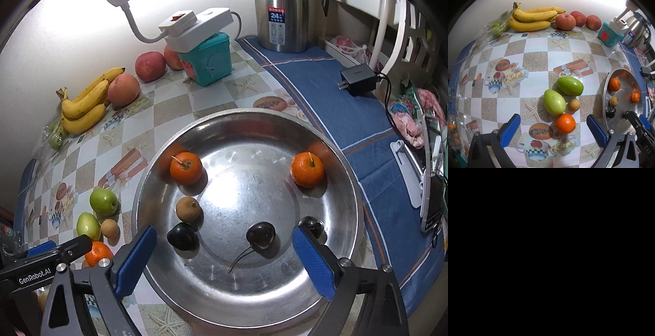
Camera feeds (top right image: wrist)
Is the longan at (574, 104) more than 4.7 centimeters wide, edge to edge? no
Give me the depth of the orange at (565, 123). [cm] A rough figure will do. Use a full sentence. Looking through the camera, the orange at (565, 123) is about 13 centimeters away.
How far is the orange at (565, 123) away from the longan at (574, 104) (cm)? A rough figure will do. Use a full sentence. The Euclidean distance from the orange at (565, 123) to the longan at (574, 104) measures 4 centimeters.
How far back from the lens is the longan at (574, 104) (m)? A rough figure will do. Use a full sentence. The camera is separated from the longan at (574, 104) by 0.15 meters.
